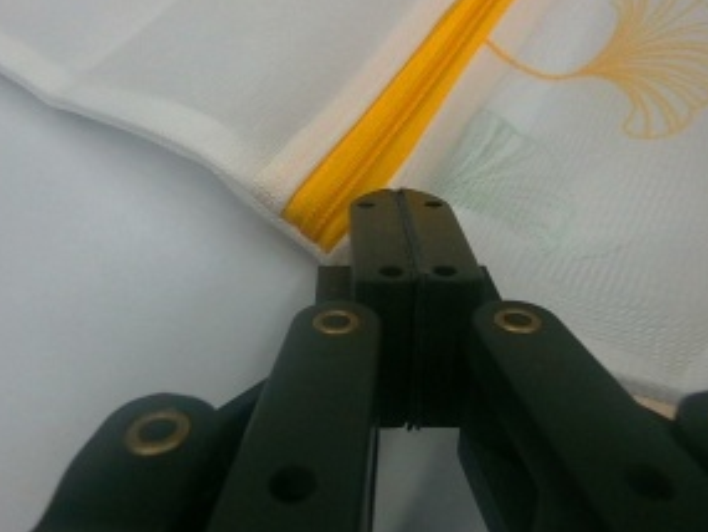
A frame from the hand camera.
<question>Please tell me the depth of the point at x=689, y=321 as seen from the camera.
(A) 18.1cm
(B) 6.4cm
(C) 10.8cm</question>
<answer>C</answer>
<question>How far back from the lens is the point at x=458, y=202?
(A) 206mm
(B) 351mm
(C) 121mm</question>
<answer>C</answer>
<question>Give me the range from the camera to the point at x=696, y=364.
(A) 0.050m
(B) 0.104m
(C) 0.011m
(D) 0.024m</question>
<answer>B</answer>
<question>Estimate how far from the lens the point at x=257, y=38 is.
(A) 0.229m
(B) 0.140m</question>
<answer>B</answer>
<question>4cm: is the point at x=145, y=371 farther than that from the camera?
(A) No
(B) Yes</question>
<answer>B</answer>
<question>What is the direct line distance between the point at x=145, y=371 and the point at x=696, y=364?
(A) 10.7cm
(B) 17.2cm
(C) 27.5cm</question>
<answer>A</answer>
